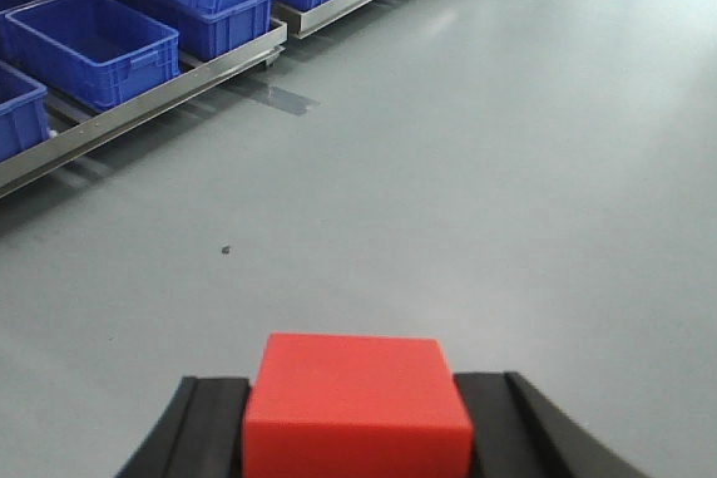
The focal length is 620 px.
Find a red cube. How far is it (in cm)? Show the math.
Location: (357, 432)
Endpoints: (243, 451), (469, 451)
Apparent size = 469 − 243 = 226 px
Actual size ≈ 3.6 cm
Depth = focal length × actual size / apparent size = 620 × 3.6 / 226 = 9.9 cm
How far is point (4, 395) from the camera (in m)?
1.327
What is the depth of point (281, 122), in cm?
223.9
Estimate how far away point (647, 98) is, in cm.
229.4
